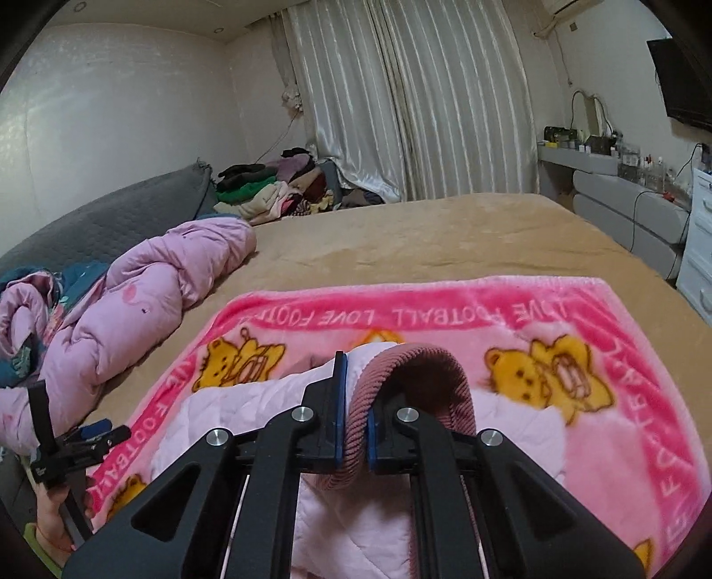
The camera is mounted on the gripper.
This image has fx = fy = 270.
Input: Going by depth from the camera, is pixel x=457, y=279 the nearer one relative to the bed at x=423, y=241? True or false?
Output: true
